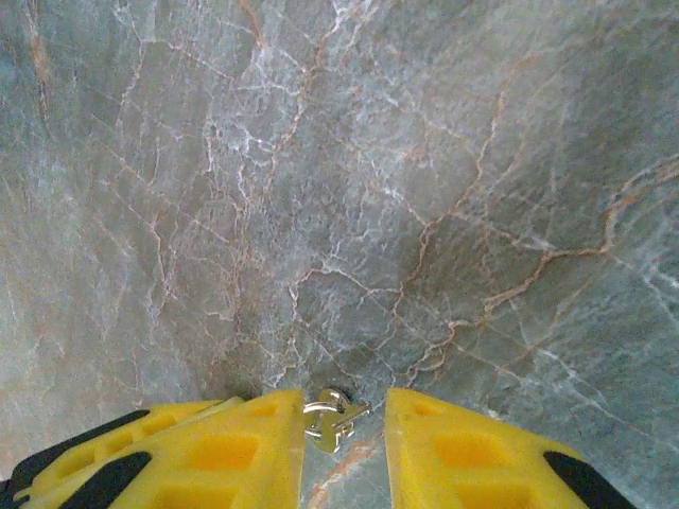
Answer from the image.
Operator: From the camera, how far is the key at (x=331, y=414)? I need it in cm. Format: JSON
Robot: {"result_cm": 11.9}
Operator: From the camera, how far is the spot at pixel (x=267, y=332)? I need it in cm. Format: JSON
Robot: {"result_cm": 12.4}
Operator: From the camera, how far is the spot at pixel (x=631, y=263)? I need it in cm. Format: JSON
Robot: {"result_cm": 6.8}
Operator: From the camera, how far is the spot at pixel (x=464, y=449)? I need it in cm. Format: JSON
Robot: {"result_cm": 6.8}
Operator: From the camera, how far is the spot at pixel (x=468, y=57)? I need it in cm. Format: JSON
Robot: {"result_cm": 7.0}
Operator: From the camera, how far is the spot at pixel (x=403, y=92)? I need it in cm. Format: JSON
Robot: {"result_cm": 7.8}
